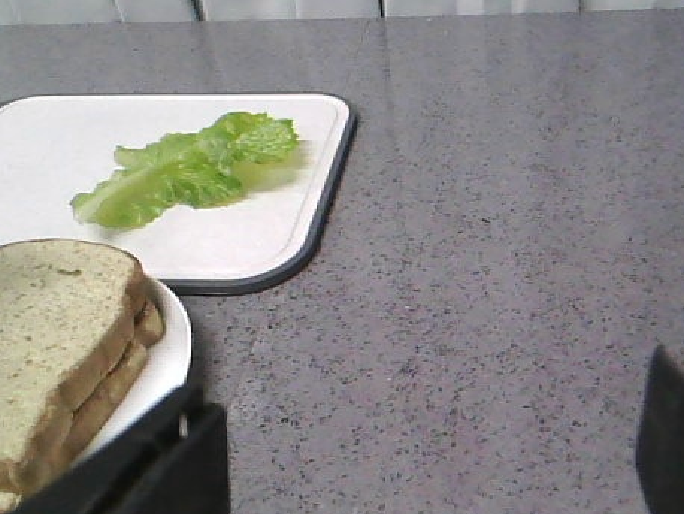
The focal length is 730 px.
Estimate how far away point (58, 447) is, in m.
0.321
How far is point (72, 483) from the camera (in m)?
0.085
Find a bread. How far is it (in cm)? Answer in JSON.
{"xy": [48, 359], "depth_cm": 33.4}
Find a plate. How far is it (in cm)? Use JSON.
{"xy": [165, 374], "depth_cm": 36.4}
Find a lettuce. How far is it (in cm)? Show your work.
Pixel: (194, 169)
Edge pixels: (71, 206), (295, 137)
Apparent span = sqrt((295 - 71)**2 + (206 - 137)**2) = 234 px
Physical span ~ 14.9 cm
Depth = focal length * physical span / apparent span = 730 * 14.9 / 234 = 46.5 cm
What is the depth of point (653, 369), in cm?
11.2
